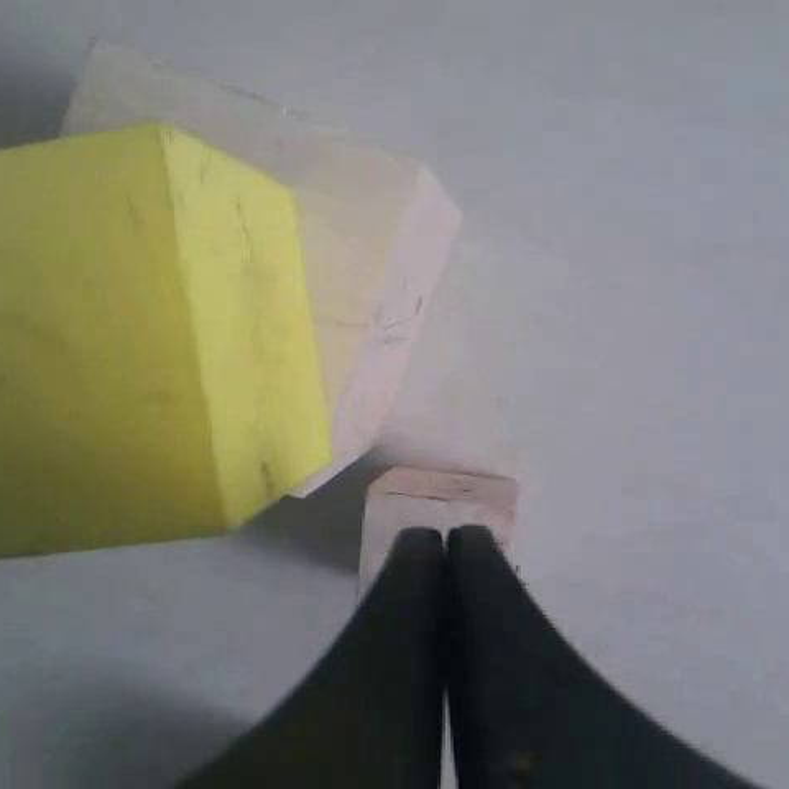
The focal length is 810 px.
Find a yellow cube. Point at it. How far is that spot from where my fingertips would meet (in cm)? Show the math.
Where the fingertips would meet: at (445, 590), depth ≈ 12.0 cm
Yellow cube: at (117, 390), depth ≈ 11.8 cm
Forward = object depth - fingertip depth = 11.8 - 12.0 = -0.2 cm
Right of the fingertips ≈ -4.8 cm
Down from the fingertips ≈ -3.0 cm
Distance = √(forward² + right² + down²) = √((-0.2)² + (-4.8)² + (-3.0)²) = 5.7 cm
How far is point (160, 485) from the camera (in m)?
0.118
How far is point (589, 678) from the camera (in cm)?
7.8
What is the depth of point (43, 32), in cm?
26.8
